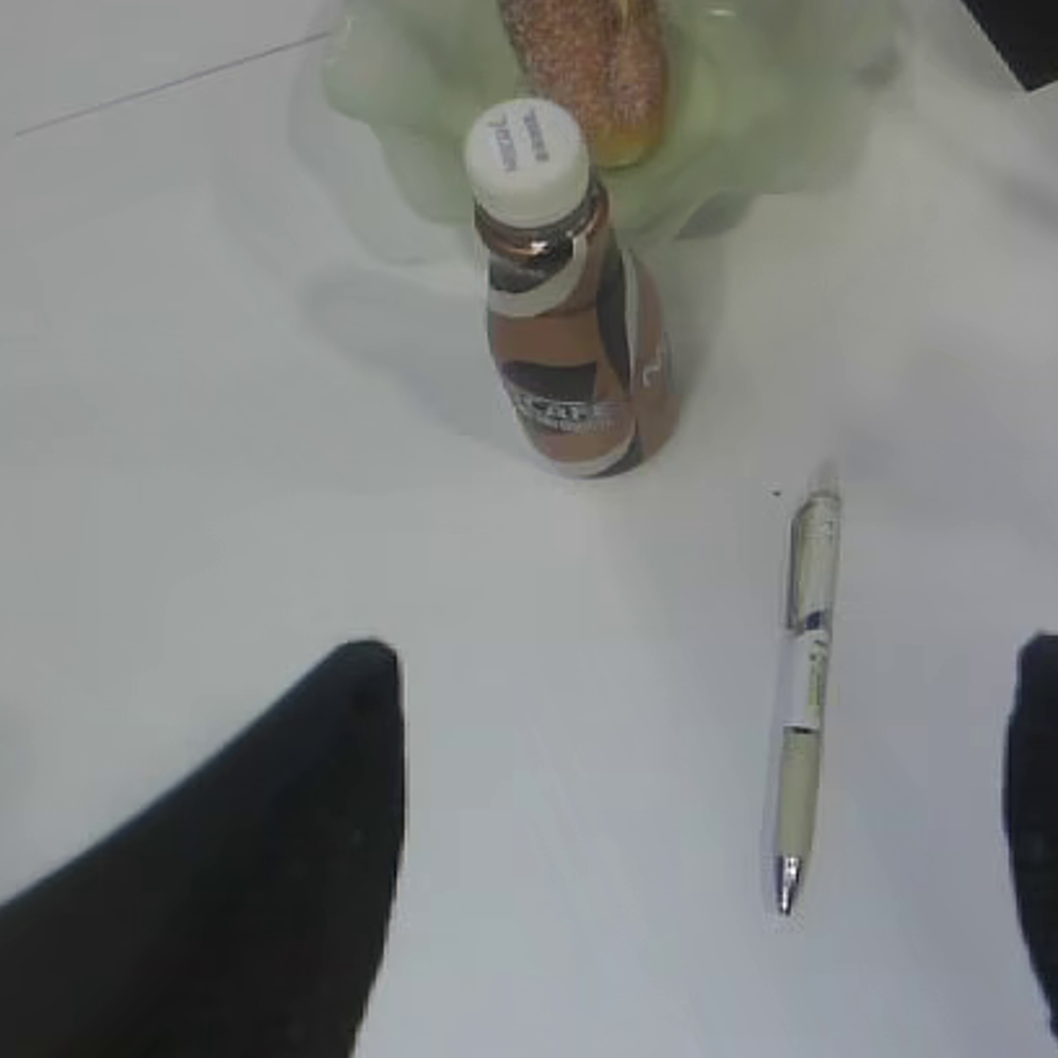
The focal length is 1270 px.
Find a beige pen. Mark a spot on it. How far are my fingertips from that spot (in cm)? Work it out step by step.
Where the fingertips would meet: at (705, 730), depth ~ 12.0 cm
Beige pen: at (805, 696), depth ~ 41.5 cm
Forward = object depth - fingertip depth = 41.5 - 12.0 = 29.5 cm
Right of the fingertips ~ 3.8 cm
Down from the fingertips ~ 6.6 cm
Total distance = sqrt(forward**2 + right**2 + down**2) = sqrt(29.5**2 + 3.8**2 + 6.6**2) = 30.5 cm
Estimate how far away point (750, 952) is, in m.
0.390
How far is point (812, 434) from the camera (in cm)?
46.7
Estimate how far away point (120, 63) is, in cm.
57.3
